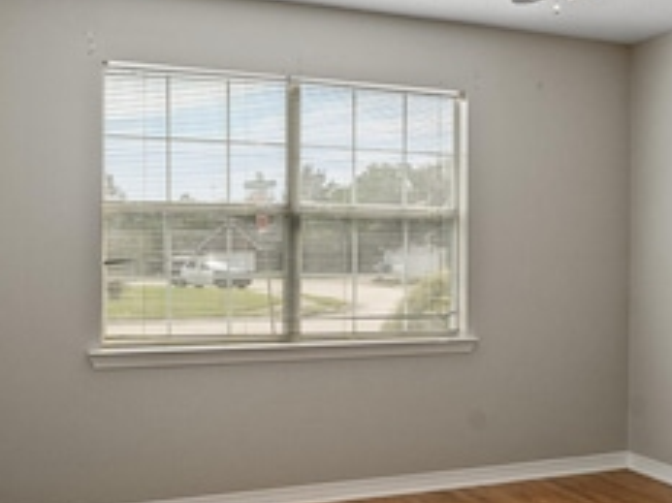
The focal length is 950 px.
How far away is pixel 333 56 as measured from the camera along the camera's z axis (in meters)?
5.00

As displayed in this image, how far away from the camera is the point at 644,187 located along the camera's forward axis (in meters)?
5.45

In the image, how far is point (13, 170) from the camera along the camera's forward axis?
4.53 metres

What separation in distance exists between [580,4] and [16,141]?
2.77 metres

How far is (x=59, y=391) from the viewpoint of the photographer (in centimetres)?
456

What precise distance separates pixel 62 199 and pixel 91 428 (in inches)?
42.1

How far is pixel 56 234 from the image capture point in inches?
181

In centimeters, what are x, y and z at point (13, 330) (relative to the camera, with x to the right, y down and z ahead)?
(-142, 35, 451)

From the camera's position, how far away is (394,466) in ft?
16.6

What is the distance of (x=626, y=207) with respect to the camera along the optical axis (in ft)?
18.3

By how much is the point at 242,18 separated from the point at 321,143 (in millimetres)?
731

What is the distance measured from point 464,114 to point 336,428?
1.85 metres

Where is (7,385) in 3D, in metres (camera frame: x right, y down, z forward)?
(-1.44, 0.60, 4.49)

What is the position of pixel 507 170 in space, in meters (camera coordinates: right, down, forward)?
(0.98, -0.46, 5.33)

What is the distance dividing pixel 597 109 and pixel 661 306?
1.23 metres

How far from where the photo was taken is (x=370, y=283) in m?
5.14

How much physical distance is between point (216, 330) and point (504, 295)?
1.62 meters

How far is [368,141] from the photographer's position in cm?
512
